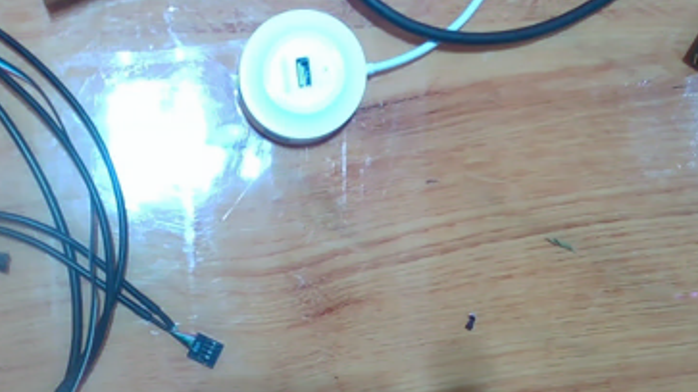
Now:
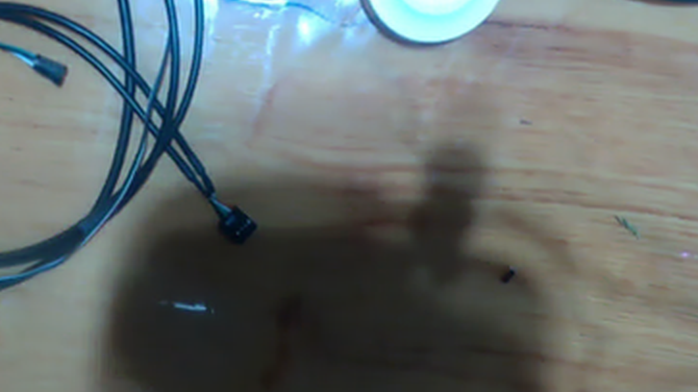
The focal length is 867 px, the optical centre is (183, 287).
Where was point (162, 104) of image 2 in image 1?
[102, 260]
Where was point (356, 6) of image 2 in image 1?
[247, 129]
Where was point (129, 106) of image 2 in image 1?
[74, 271]
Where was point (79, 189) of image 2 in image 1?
[48, 360]
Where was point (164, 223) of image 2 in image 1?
[136, 370]
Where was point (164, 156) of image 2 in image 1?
[118, 306]
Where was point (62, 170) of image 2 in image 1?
[28, 348]
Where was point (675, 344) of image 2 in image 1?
[653, 340]
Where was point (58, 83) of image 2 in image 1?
[4, 270]
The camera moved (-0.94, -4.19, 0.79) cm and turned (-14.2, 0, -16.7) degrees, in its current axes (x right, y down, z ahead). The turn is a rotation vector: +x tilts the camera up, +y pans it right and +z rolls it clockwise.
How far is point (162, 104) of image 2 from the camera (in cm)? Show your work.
Match in image 1: (102, 260)
Lens distortion: small
Corrected for the turn = (102, 260) rotated by (14.2, 0, 16.7) degrees = (142, 18)
Parallax in y = 18 - 104 = -86 px
Pixels from centre = 18 - 287 = -269 px
Depth = (focal length * move down - pixels from centre * move ahead) / parallax = (867 * (-4.19) - (-269) * 0.79) / (-86) = (-3632.73 - (-212.51)) / (-86) = -3420.22 / (-86) = 39.8 cm
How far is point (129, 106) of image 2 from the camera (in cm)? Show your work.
Match in image 1: (74, 271)
Lens distortion: small
Corrected for the turn = (74, 271) rotated by (14.2, 0, 16.7) degrees = (111, 21)
Parallax in y = 21 - 106 = -85 px
Pixels from centre = 21 - 287 = -266 px
Depth = (focal length * move down - pixels from centre * move ahead) / parallax = (867 * (-4.19) - (-266) * 0.79) / (-85) = (-3632.73 - (-210.14)) / (-85) = -3422.59 / (-85) = 40.3 cm
